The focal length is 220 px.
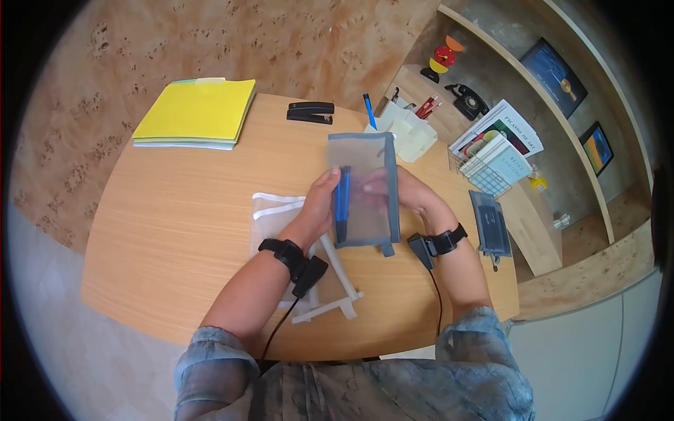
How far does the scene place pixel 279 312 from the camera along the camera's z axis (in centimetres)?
31.7

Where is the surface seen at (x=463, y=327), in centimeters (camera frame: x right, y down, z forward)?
(19.4, 17.0, 26.4)

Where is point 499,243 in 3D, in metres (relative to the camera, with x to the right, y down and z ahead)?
(0.505, 0.078, 0.540)

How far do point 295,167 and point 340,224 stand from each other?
18.3cm

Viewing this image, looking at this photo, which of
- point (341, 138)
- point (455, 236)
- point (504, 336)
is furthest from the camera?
point (341, 138)

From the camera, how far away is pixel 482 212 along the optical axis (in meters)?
0.575

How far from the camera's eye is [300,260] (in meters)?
0.322

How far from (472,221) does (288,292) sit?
548mm

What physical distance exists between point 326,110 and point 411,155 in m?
0.256

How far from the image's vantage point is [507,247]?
1.803 feet

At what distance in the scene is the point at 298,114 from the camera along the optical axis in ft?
1.631

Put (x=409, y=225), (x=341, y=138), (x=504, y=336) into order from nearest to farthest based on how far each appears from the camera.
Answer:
(x=504, y=336) → (x=341, y=138) → (x=409, y=225)

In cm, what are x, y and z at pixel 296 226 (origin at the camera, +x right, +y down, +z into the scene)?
(-6.6, 1.3, 33.0)

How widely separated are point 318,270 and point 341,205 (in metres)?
0.123

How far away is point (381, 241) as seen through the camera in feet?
1.246

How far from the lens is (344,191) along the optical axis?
1.268 feet

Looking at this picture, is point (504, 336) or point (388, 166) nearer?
point (504, 336)

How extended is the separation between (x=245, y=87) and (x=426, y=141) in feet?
1.643

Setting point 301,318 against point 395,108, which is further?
point 395,108

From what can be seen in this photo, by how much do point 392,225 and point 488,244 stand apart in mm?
393

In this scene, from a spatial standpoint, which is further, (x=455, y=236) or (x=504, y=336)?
(x=455, y=236)

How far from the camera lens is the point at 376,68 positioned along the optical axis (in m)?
0.990

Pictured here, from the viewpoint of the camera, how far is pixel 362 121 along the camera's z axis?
1.846 feet
